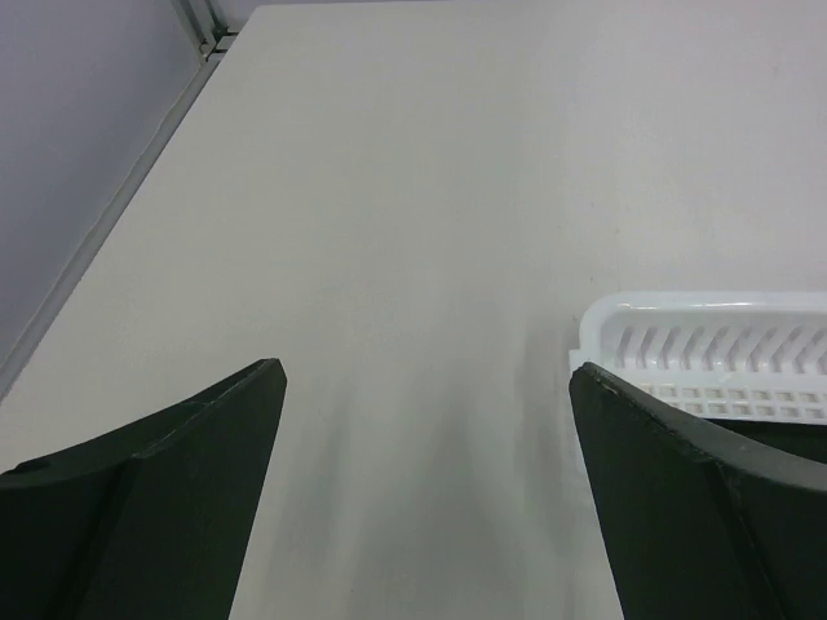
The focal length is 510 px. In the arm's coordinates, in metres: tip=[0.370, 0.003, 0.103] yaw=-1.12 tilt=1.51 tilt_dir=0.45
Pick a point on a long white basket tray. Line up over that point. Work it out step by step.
Long white basket tray: at (725, 355)
Spot straight below the gripper: (442, 474)
Error right in the image ≈ 0.131 m
Error up in the image ≈ 0.048 m
Image right, in the arm's axes = (cos(yaw), sin(yaw)) = (cos(-1.12), sin(-1.12)) = (0.436, -0.900)
Image up, in the arm's axes = (-sin(yaw), cos(yaw)) = (0.900, 0.436)
Move = error right × image right + error up × image up = 0.131 × (0.436, -0.900) + 0.048 × (0.900, 0.436) = (0.100, -0.097) m
Target = tip + move = (0.370, 0.003) + (0.100, -0.097) = (0.470, -0.094) m
Length of the move = √(0.100² + (-0.097)²) = 0.139 m
Lined up before the move (within 0.02 m)? 0.139 ≥ 0.02, so no
